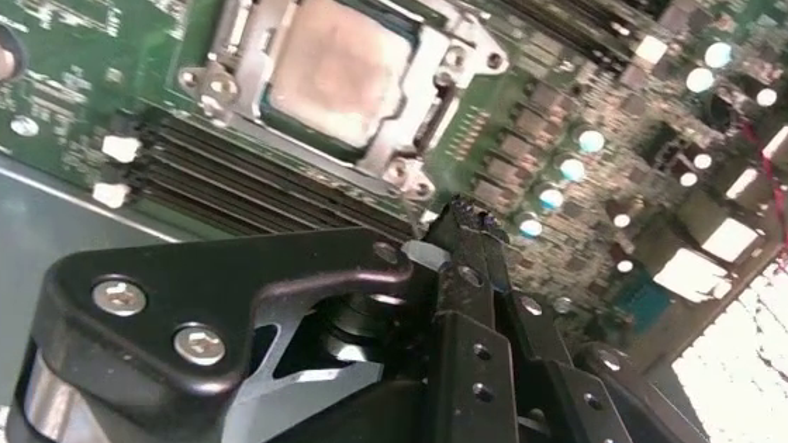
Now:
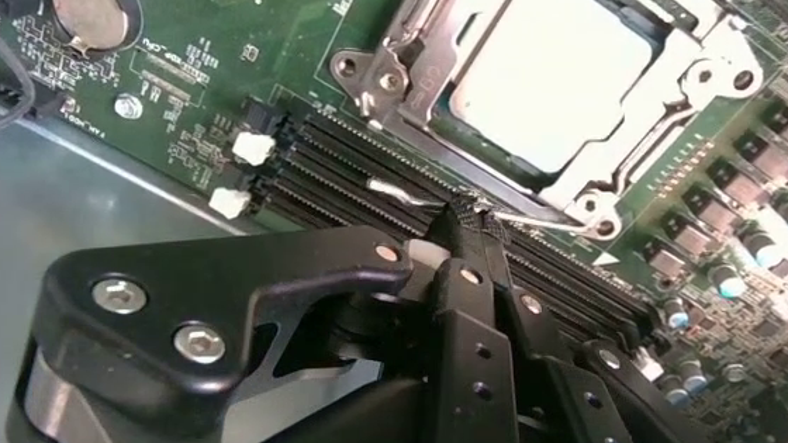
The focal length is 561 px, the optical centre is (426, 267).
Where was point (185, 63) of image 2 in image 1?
[64, 88]
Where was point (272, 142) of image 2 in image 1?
[139, 144]
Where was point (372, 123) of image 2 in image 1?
[216, 121]
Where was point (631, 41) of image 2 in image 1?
[392, 38]
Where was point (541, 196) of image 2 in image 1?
[359, 167]
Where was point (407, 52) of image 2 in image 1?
[231, 63]
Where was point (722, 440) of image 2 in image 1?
hidden
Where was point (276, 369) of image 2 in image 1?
on the gripper
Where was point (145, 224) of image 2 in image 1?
[50, 221]
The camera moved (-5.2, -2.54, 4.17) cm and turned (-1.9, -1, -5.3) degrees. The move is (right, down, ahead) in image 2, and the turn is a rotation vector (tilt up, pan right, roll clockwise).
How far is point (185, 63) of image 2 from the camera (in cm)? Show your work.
Match in image 1: (64, 88)
Lens distortion: small
Without the rotation = (64, 88) rotated by (1.9, 1, 5.3) degrees = (92, 37)
Shift in x = 92 - 185 = -93 px
Pixels from centre = 92 - 426 = -334 px
Depth = (focal length · move right - pixels from centre · move ahead) / shift = (561 · (-5.2) - (-334) · 4.17) / (-93) = (-2917.2 - (-1392.78)) / (-93) = -1524.42 / (-93) = 16.4 cm
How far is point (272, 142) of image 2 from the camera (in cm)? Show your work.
Match in image 1: (139, 144)
Lens distortion: small
Without the rotation = (139, 144) rotated by (1.9, 1, 5.3) degrees = (162, 100)
Shift in x = 162 - 272 = -110 px
Pixels from centre = 162 - 426 = -264 px
Depth = (focal length · move right - pixels from centre · move ahead) / shift = (561 · (-5.2) - (-264) · 4.17) / (-110) = (-2917.2 - (-1100.88)) / (-110) = -1816.32 / (-110) = 16.5 cm
